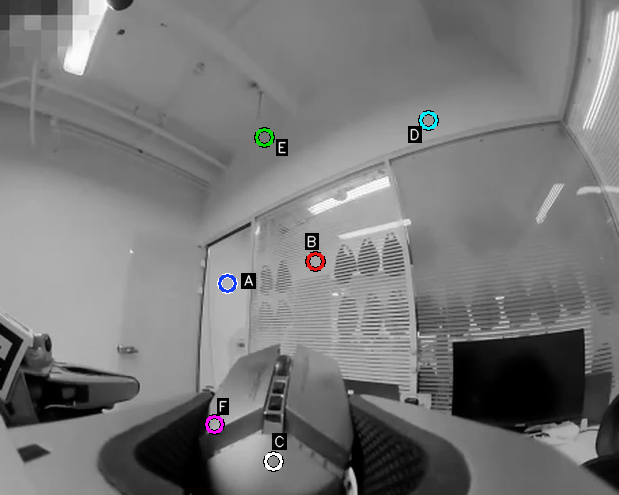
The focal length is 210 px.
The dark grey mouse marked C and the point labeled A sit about 2.12 m from each other.
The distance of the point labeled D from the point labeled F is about 1.77 m.
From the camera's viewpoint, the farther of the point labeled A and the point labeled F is the point labeled A.
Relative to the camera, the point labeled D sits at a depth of 1.29 m.
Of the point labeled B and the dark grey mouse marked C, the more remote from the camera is the point labeled B.
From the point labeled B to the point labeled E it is 1.70 m.
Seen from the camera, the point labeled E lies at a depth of 2.29 m.
